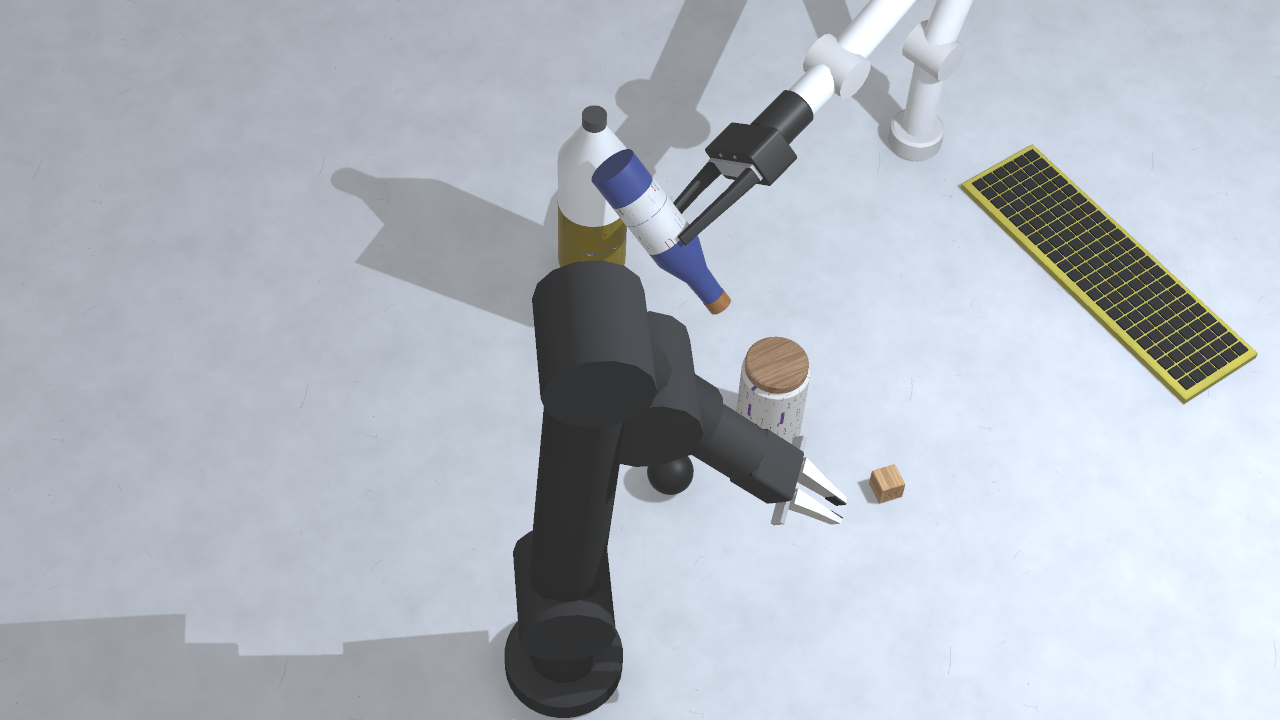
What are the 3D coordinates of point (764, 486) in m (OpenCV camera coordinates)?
(0.124, 0.126, 1.974)

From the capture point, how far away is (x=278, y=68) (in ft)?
9.24

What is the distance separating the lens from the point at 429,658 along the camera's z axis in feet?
7.48

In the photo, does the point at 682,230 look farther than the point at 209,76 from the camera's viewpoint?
No

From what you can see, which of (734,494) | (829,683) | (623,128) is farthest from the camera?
(623,128)

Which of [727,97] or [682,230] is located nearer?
[682,230]

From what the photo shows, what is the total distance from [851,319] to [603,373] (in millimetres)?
920

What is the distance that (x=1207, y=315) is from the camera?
2587 mm

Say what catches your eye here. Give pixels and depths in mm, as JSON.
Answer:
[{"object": "block", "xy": [887, 483], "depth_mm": 2403}, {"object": "bottle", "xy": [657, 225], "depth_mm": 2336}]

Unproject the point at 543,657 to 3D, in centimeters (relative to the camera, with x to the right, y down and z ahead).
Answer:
(-10.4, 32.0, 213.9)

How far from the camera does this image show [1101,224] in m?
2.67

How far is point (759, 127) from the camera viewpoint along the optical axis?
238.8cm

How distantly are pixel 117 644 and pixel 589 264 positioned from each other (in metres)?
0.86

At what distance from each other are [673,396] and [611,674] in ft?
1.66

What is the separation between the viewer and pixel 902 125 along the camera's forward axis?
8.997 ft

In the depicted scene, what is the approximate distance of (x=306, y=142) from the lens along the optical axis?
2736 mm

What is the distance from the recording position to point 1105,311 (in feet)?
8.50

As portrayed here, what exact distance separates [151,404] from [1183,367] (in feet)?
4.28
